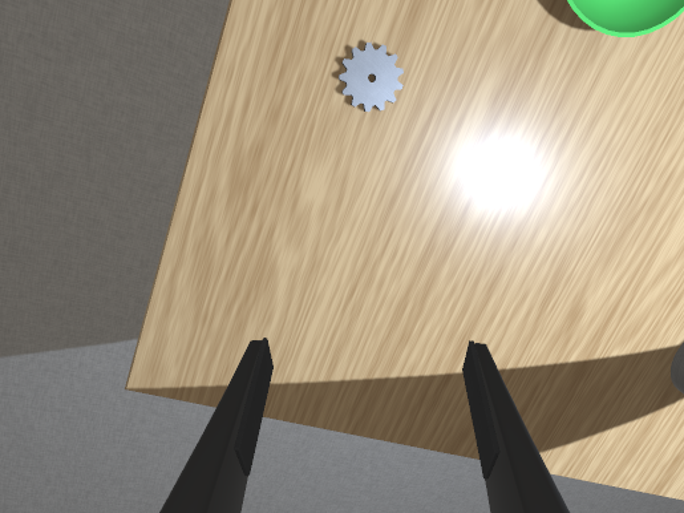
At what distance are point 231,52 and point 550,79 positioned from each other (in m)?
0.241

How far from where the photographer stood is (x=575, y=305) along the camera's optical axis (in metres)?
0.387

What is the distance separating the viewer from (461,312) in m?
0.378

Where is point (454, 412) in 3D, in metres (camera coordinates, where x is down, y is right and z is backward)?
(0.156, 0.115, -0.418)

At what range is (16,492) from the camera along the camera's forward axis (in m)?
1.234

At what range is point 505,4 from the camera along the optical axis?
290mm

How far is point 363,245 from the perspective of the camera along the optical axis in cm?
34.6

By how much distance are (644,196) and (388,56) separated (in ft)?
0.860

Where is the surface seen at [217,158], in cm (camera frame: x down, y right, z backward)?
(-7.3, -9.1, -31.2)

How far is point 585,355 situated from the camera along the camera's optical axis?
0.409 m

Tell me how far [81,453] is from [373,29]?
4.474 ft

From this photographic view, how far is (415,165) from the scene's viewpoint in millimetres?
326

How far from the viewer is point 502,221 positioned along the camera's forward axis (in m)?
0.350
